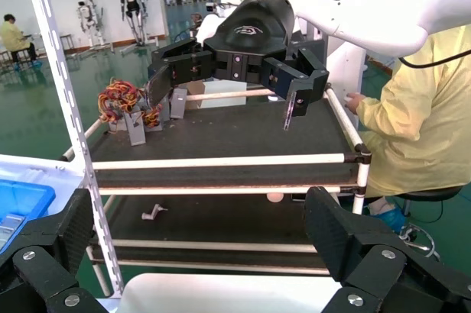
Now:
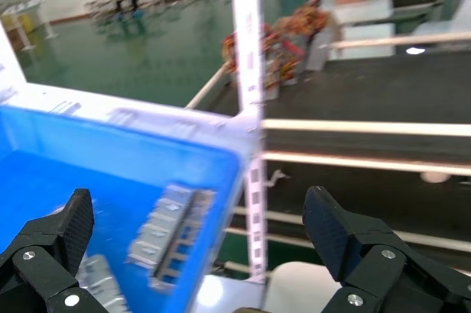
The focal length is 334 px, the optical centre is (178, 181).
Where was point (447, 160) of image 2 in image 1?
[262, 183]
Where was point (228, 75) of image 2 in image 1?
[106, 125]
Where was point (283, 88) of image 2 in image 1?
[149, 133]
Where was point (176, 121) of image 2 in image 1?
[26, 168]
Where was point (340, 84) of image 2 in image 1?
[195, 129]
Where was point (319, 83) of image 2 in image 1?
[180, 129]
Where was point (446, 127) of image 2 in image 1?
[255, 160]
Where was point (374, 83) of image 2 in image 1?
[220, 127]
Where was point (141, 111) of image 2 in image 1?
out of view
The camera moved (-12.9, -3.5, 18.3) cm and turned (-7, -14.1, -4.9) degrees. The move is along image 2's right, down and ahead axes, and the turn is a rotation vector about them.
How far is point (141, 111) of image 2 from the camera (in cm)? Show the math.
In image 1: out of view, so can't triangulate
Estimated depth ≈ 58.2 cm
